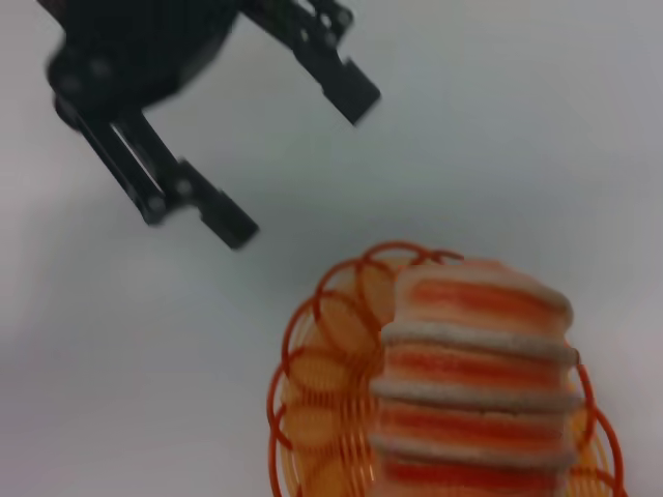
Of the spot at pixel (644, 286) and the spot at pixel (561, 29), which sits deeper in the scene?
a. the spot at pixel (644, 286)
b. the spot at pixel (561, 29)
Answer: b
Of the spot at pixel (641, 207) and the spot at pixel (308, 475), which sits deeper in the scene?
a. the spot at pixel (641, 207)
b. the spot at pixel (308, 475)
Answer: a
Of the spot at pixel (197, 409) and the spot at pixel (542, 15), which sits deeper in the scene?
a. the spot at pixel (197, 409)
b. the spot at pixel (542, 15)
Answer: b
